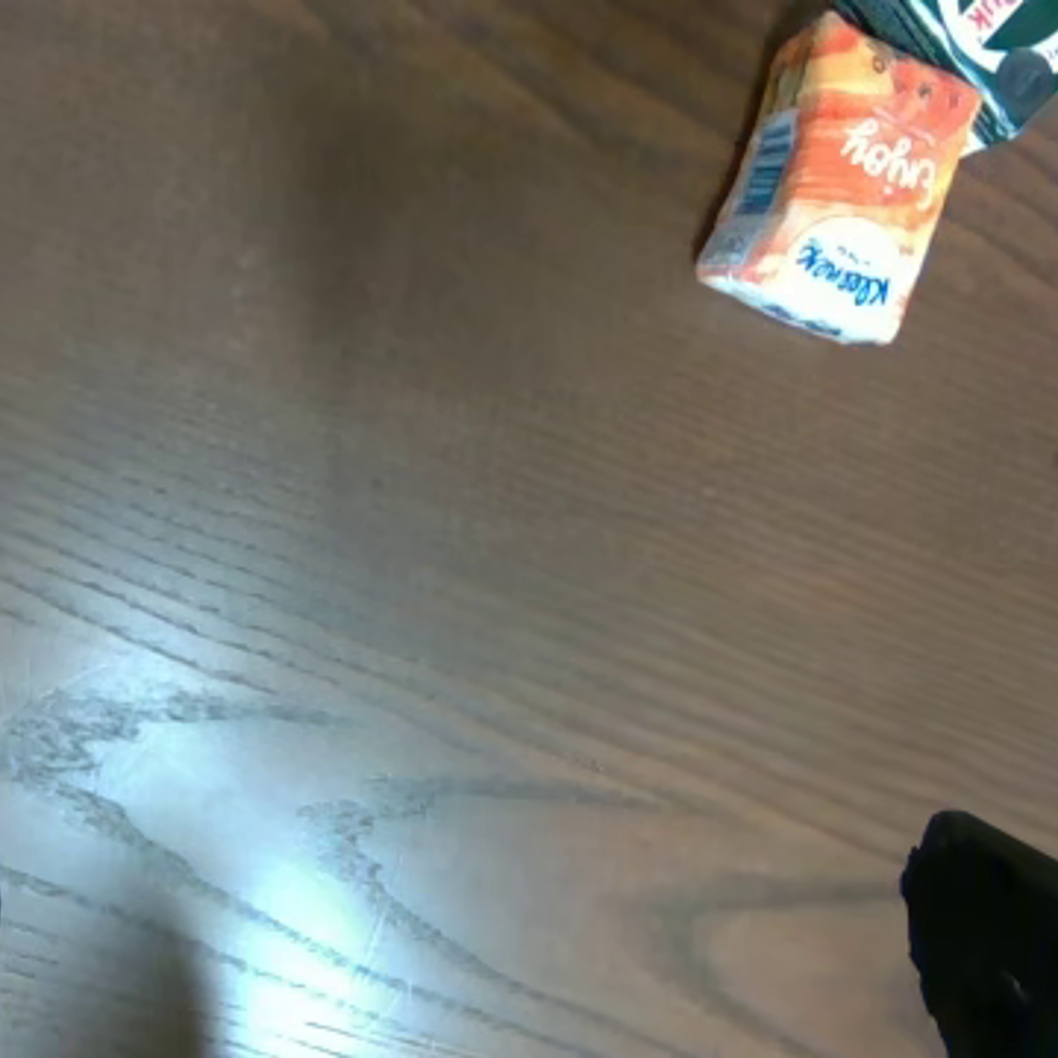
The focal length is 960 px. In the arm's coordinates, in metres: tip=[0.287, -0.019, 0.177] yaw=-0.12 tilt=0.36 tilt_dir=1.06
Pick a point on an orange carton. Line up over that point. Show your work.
Orange carton: at (818, 248)
Spot straight below the gripper: (344, 571)
Gap right in the image ≈ 0.123 m
Gap up in the image ≈ 0.090 m
Image right, in the arm's axes = (cos(yaw), sin(yaw)) = (cos(-0.12), sin(-0.12)) = (0.993, -0.120)
Image up, in the arm's axes = (-sin(yaw), cos(yaw)) = (0.120, 0.993)
Move = gap right × image right + gap up × image up = 0.123 × (0.993, -0.120) + 0.090 × (0.120, 0.993) = (0.133, 0.075) m
Target = tip + move = (0.287, -0.019) + (0.133, 0.075) = (0.420, 0.056) m
Length of the move = √(0.133² + 0.075²) = 0.153 m
Lined up before moving (within 0.02 m)? 0.153 ≥ 0.02, so no
